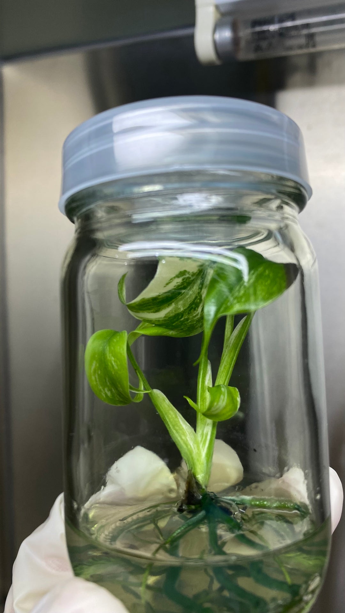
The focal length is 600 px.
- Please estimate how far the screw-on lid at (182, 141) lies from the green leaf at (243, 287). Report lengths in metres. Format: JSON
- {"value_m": 0.043}
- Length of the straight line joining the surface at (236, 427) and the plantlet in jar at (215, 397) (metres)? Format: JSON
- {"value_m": 0.049}
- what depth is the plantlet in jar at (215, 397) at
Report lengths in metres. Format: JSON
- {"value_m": 0.162}
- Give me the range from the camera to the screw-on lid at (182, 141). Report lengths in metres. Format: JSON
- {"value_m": 0.159}
